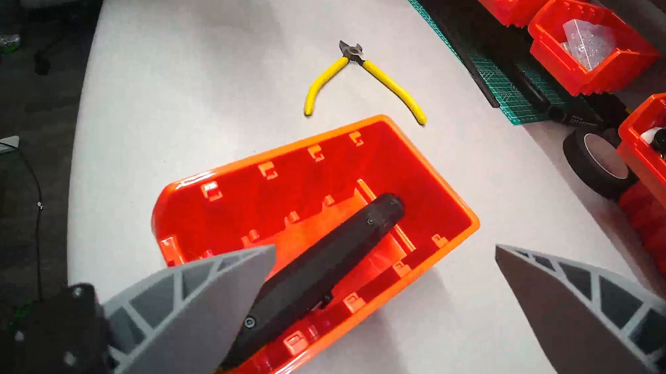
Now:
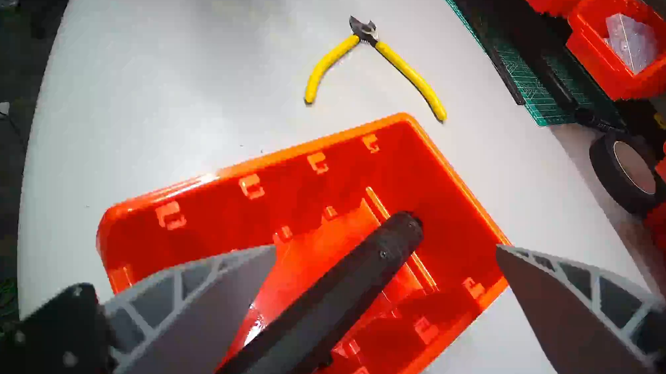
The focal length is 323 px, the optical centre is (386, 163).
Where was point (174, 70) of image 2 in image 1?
[195, 93]
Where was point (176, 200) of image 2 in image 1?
[214, 179]
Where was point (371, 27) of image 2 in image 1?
[358, 48]
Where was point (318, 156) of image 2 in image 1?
[316, 148]
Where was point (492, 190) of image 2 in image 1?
[469, 180]
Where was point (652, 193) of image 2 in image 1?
[624, 178]
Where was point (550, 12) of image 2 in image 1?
[515, 23]
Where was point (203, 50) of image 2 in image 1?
[217, 77]
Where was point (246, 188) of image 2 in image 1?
[264, 171]
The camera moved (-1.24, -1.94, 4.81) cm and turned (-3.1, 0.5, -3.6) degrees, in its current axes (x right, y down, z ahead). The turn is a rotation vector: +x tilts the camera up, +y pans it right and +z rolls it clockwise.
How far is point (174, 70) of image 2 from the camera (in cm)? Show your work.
Match in image 1: (195, 93)
Lens distortion: too large to triangulate
Estimated depth ≈ 22.8 cm
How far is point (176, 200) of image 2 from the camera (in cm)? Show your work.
Match in image 1: (214, 179)
Lens distortion: too large to triangulate
Estimated depth ≈ 11.4 cm
